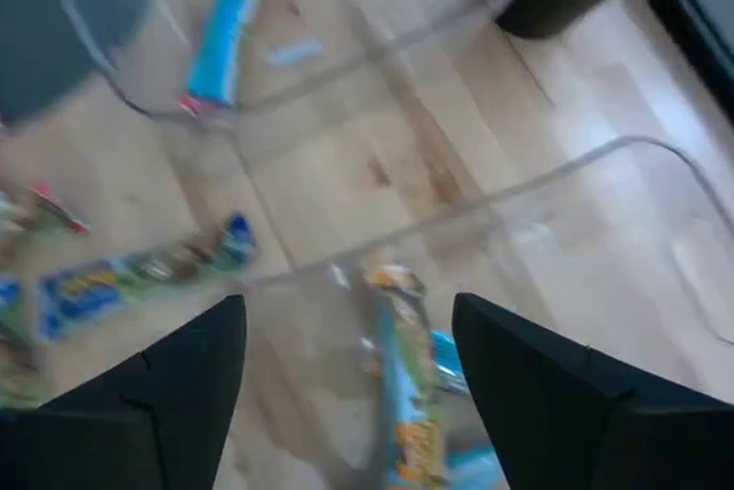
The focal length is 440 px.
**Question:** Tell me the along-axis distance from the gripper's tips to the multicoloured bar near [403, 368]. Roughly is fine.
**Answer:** About 11 cm along the axis.

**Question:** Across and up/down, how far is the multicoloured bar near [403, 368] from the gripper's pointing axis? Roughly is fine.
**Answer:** The gripper should go 4 cm to the right and 10 cm down.

